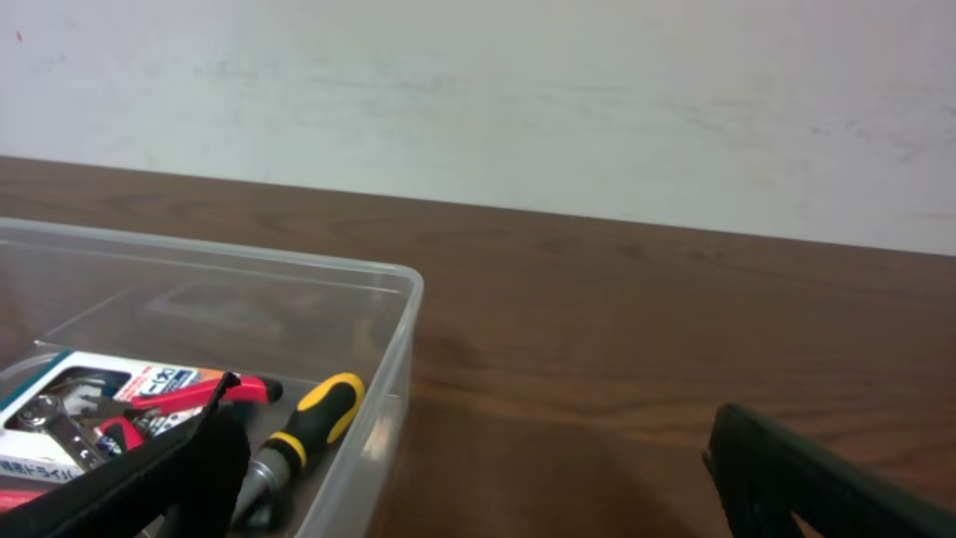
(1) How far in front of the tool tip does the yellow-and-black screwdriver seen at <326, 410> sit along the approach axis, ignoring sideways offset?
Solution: 0.148 m
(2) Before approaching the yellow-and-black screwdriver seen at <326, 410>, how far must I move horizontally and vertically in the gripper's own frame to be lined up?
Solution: 0.086 m left; 0.121 m down
